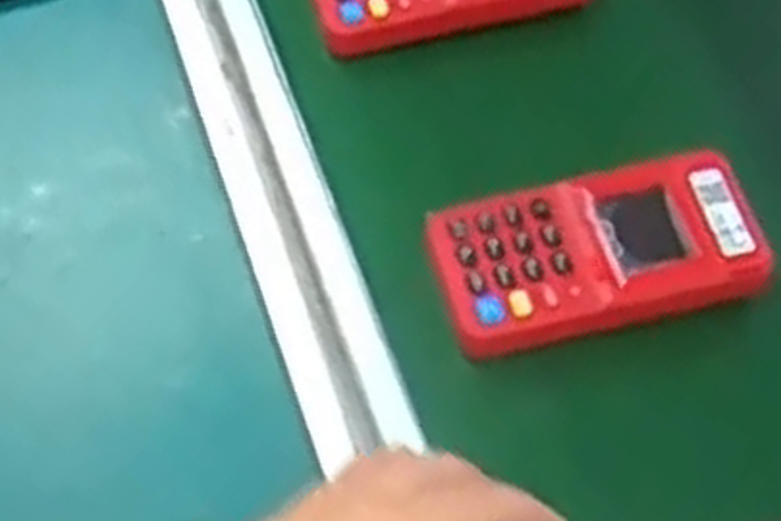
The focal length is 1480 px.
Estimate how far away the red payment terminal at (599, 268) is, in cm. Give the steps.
Opposite edges: (439, 290), (756, 216)
Physical span ≈ 12.5 cm
Span in pixels = sqrt((756 - 439)^2 + (290 - 216)^2) = 326 px
Depth = focal length * physical span / span in pixels = 1480 * 12.5 / 326 = 56.7 cm
